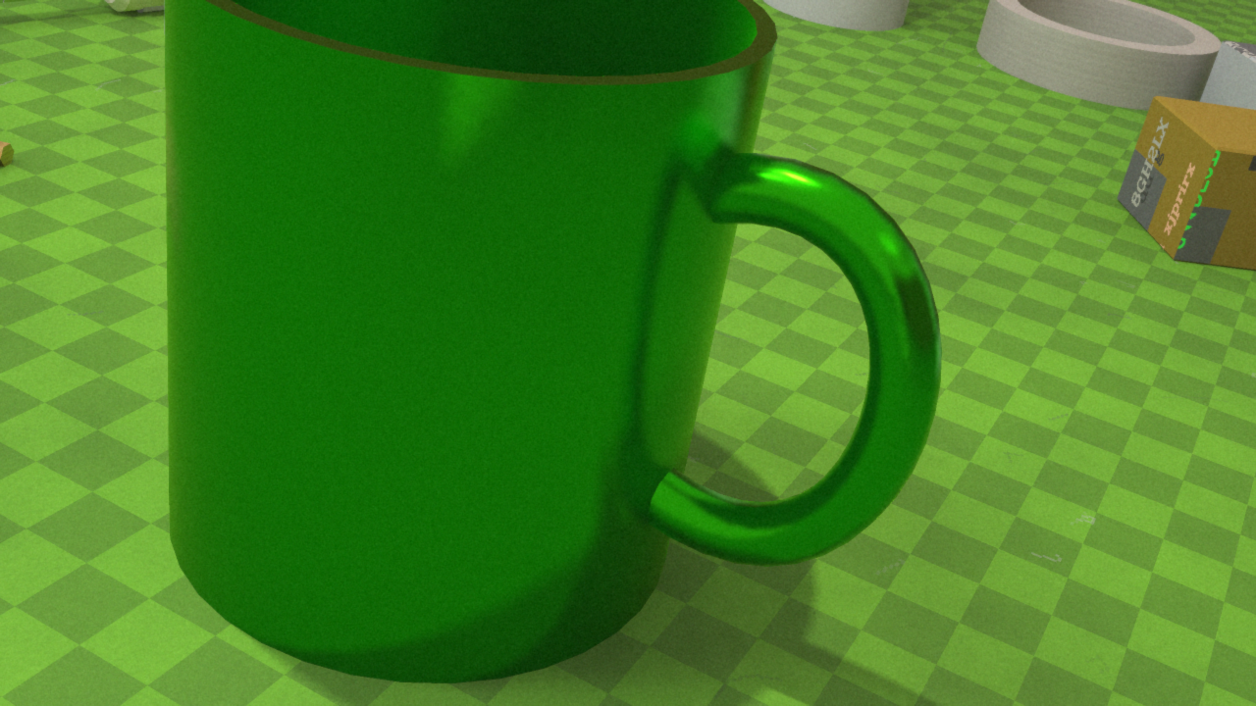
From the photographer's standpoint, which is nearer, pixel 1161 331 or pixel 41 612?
pixel 41 612

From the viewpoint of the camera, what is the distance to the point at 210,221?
0.593 ft

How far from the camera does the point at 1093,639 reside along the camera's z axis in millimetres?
240

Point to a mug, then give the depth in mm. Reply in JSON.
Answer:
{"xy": [485, 320], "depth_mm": 175}

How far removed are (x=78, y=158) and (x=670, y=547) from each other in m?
0.202

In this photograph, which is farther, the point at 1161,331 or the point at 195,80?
the point at 1161,331

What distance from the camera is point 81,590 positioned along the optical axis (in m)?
0.210

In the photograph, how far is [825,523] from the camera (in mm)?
198

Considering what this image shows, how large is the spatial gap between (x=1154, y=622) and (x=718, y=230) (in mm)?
120

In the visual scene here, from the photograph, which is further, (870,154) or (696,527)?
(870,154)

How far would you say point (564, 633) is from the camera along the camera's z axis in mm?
210

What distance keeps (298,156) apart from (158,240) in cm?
16.4

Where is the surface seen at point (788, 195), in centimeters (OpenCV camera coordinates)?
(2.2, -2.1, 18.1)

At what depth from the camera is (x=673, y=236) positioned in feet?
0.600

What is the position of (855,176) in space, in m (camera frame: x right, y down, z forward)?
(0.072, -0.056, 0.428)

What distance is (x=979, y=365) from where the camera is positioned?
327mm

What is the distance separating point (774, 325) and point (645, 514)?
4.94 inches

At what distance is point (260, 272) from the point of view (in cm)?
17.7
